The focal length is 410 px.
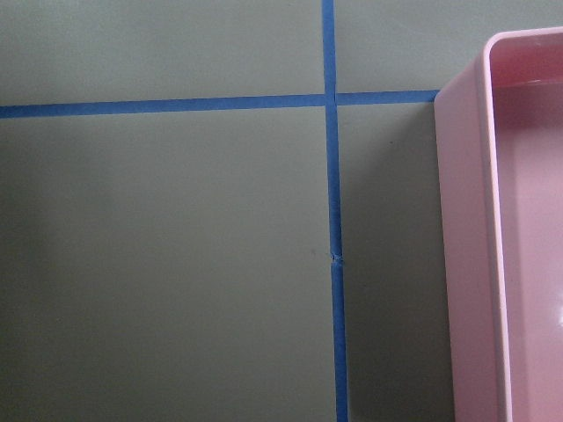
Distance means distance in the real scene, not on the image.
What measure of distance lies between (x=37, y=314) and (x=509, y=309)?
0.405m

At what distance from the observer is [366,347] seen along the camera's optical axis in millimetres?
355

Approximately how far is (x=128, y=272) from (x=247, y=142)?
150 millimetres

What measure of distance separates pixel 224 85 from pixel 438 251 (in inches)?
9.08

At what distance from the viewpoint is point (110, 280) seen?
34.9 cm

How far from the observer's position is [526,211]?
0.348 meters

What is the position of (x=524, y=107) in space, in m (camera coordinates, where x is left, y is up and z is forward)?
(-0.206, 0.090, 0.346)

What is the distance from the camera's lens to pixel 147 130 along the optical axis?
34.4 cm

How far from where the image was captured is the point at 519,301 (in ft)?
1.150

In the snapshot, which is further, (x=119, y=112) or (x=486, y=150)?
(x=119, y=112)

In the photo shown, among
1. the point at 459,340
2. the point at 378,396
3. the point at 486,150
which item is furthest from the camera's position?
the point at 378,396

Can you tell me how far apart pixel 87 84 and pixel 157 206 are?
117 millimetres

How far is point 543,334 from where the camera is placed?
1.156 ft

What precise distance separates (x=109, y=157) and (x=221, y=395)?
0.737 feet

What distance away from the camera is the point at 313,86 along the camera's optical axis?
0.345m

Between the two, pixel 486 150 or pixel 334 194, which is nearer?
pixel 486 150

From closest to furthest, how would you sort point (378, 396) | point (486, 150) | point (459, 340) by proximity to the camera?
point (486, 150) < point (459, 340) < point (378, 396)

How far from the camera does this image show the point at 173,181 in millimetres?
347

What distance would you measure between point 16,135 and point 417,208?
1.132 ft

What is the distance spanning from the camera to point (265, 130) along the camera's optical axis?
34.6 cm

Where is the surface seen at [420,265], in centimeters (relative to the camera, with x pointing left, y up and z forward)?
(-11.9, -4.5, 35.3)

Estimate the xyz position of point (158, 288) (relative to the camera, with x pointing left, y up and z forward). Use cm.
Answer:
(10.5, -6.5, 35.0)

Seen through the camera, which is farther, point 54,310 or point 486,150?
point 54,310
